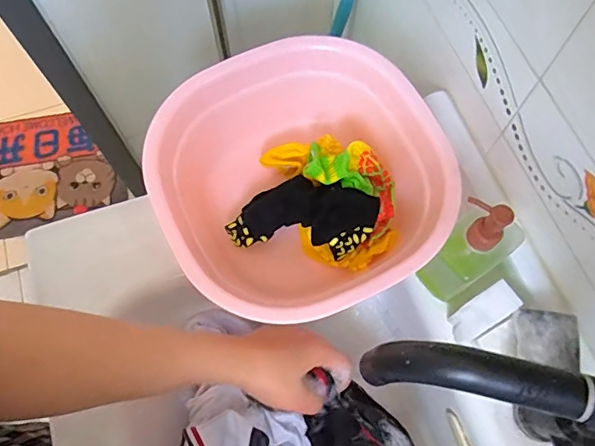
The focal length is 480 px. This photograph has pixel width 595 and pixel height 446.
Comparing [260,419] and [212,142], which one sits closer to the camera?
[260,419]

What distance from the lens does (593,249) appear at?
0.41m

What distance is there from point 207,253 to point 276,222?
84 mm

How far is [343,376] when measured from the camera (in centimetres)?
46.3

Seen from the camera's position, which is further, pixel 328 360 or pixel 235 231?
pixel 235 231

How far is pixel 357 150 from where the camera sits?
486mm

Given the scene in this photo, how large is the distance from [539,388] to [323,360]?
0.23m

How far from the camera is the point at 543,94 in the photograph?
0.42 metres

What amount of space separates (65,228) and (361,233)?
12.93 inches

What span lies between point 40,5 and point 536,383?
0.80 meters

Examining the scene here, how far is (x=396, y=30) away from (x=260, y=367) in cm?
57.6

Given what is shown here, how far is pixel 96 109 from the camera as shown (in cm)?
88.4

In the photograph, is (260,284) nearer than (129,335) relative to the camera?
No

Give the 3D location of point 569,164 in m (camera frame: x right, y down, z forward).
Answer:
(0.231, -0.050, 0.411)

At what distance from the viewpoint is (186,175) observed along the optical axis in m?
0.52

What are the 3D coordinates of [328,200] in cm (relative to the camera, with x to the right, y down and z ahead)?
(3.0, -2.1, 46.6)

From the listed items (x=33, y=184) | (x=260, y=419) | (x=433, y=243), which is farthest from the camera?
(x=33, y=184)

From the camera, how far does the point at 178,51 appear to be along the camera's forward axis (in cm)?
86.2

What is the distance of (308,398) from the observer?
0.44 metres

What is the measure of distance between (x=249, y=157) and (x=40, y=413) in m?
0.33

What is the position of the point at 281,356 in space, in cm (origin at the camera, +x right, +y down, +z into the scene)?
(-1.4, 11.8, 42.8)

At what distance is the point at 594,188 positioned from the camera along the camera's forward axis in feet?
1.29

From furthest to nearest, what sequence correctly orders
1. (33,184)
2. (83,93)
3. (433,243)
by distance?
(33,184), (83,93), (433,243)
